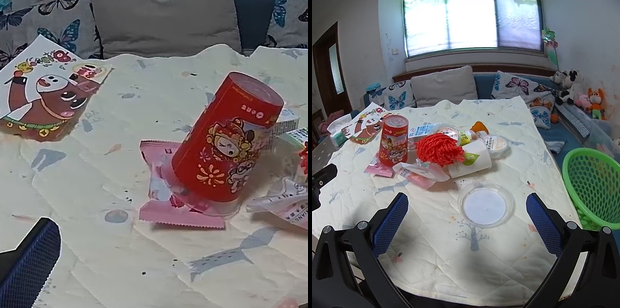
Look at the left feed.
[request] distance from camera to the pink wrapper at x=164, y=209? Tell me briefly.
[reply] Relative to the camera, the pink wrapper at x=164, y=209 sits at a depth of 28.3 cm.
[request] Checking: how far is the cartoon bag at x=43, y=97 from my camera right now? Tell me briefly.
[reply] From the lens, the cartoon bag at x=43, y=97 is about 51.2 cm away.
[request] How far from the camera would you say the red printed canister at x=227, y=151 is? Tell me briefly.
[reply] From the lens, the red printed canister at x=227, y=151 is about 25.8 cm away.
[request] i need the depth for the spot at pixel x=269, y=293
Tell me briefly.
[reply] The range from the camera to the spot at pixel x=269, y=293 is 22.7 cm.
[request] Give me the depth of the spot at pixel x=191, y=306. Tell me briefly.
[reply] From the lens, the spot at pixel x=191, y=306 is about 23.0 cm away.
